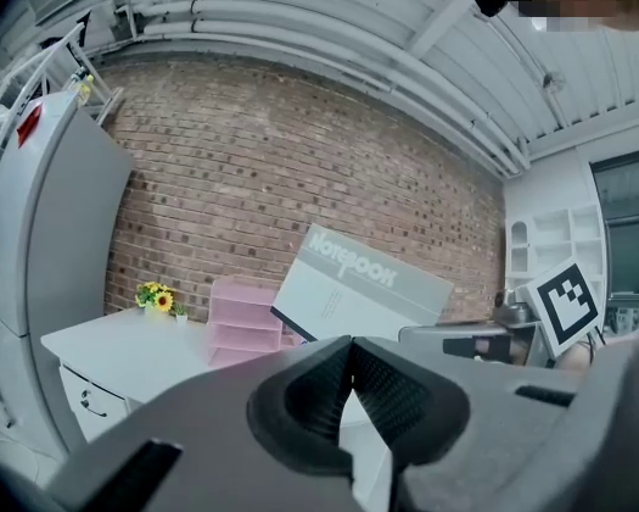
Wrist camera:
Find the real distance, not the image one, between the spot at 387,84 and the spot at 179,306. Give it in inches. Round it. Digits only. 76
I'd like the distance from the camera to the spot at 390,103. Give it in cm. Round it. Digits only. 118
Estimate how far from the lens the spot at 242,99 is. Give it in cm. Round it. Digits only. 91
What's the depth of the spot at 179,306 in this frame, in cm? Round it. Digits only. 79
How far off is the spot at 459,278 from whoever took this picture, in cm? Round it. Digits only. 127
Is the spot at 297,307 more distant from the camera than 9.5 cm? yes
